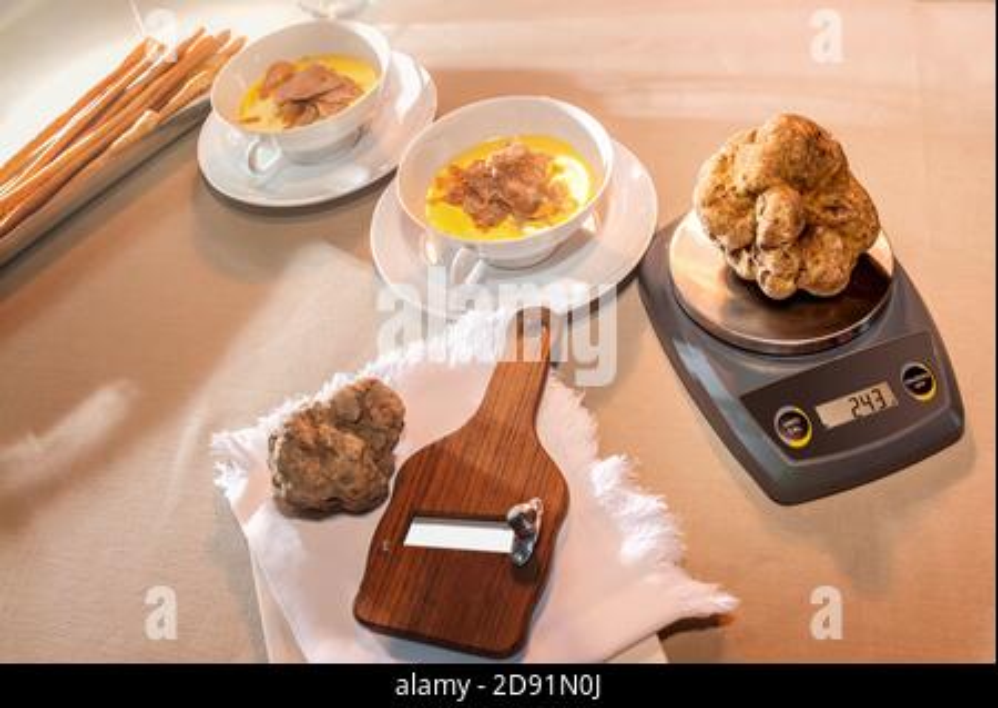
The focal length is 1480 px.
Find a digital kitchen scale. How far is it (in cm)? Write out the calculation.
Location: (803, 367)
Edge pixels: (642, 287), (954, 440)
Size in pixels = sqrt((954 - 642)^2 + (440 - 287)^2) = 347 px
Actual size: about 17.5 cm
Depth = focal length * actual size / size in pixels = 1480 * 17.5 / 347 = 74.6 cm
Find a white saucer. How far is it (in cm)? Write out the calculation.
Location: (551, 274)
Edge pixels: (378, 271), (655, 227)
Size in pixels = sqrt((655 - 378)^2 + (271 - 227)^2) = 280 px
Actual size: about 16.1 cm
Depth = focal length * actual size / size in pixels = 1480 * 16.1 / 280 = 85.1 cm
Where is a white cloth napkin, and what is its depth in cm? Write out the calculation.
Location: (593, 535)
Edge pixels: (216, 478), (735, 602)
Size in pixels = sqrt((735 - 216)^2 + (602 - 478)^2) = 534 px
Actual size: about 26.1 cm
Depth = focal length * actual size / size in pixels = 1480 * 26.1 / 534 = 72.3 cm
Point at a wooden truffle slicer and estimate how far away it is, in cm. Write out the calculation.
Location: (473, 496)
Edge pixels: (429, 638), (548, 314)
Size in pixels = sqrt((548 - 429)^2 + (638 - 314)^2) = 345 px
Actual size: about 16.8 cm
Depth = focal length * actual size / size in pixels = 1480 * 16.8 / 345 = 72.1 cm
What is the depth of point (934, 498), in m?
0.724
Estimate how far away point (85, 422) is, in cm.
85.4
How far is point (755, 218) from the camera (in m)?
0.748
